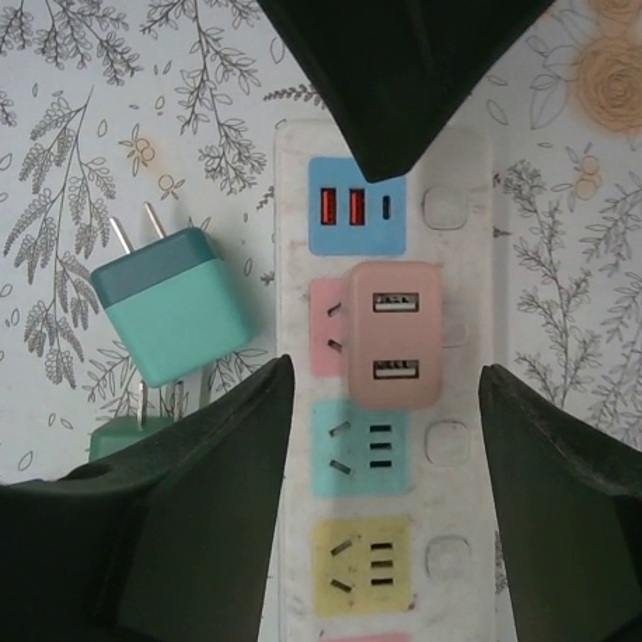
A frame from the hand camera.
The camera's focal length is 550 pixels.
**To tow the teal plug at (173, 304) farther from the white power strip, which way should the robot drag it, right or left?**
left

**To stack the teal plug on top of the white power strip, which way across the picture must the teal plug be moved, left or right?**
right

